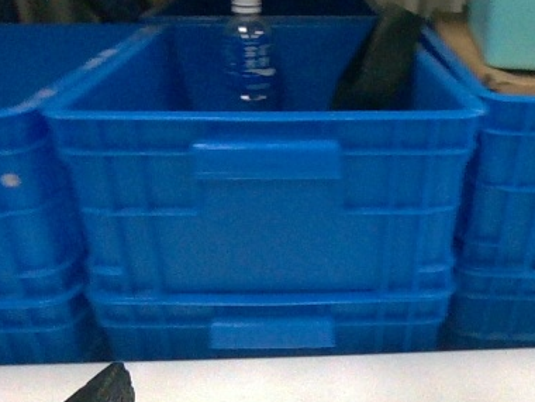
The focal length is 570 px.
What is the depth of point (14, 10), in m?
1.002
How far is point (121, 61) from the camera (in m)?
0.547
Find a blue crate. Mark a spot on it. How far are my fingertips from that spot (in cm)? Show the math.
Where the fingertips would meet: pixel (371, 384), depth ≈ 10.0 cm
Blue crate: pixel (204, 199), depth ≈ 42.5 cm
Ahead = object depth − fingertip depth = 42.5 − 10.0 = 32.5 cm
Right of the fingertips ≈ -9.6 cm
Down from the fingertips ≈ -6.4 cm
Distance = √(ahead² + right² + down²) = √(32.5² + (-9.6)² + (-6.4)²) = 34.5 cm
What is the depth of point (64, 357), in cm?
49.3
